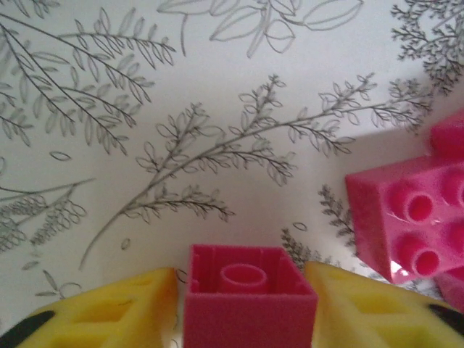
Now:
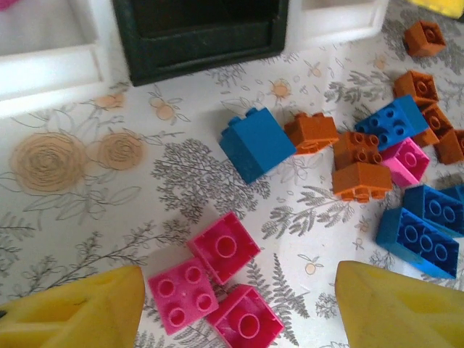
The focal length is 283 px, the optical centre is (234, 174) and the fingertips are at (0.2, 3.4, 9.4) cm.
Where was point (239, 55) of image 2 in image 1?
out of view
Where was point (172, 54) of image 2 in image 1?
out of view
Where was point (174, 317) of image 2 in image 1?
[421, 262]
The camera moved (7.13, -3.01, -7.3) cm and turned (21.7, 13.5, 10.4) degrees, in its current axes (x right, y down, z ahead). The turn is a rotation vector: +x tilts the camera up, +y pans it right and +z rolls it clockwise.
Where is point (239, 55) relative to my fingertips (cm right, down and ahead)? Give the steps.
Match in image 1: out of view, so can't triangulate
Estimated depth ≈ 20.3 cm
Right of the camera = (x − centre x) × depth ÷ focal length = (239 − 234) × 20.3 ÷ 283 = 0.4 cm
Down from the camera = (y − centre y) × depth ÷ focal length = (55 − 174) × 20.3 ÷ 283 = -8.5 cm
Offset = (right, down, depth) − fingertips = (0.4, -8.5, 20.3) − (0.2, 3.4, 9.4) = (0.2, -11.9, 10.9) cm
Between the fingers? no
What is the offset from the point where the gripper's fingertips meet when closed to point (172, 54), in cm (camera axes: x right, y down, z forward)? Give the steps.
Match in image 1: out of view, so can't triangulate
Estimated depth ≈ 17.6 cm
Right of the camera = (x − centre x) × depth ÷ focal length = (172 − 234) × 17.6 ÷ 283 = -3.9 cm
Down from the camera = (y − centre y) × depth ÷ focal length = (54 − 174) × 17.6 ÷ 283 = -7.5 cm
Offset = (right, down, depth) − fingertips = (-3.9, -7.5, 17.6) − (0.2, 3.4, 9.4) = (-4.1, -10.9, 8.2) cm
Between the fingers? no
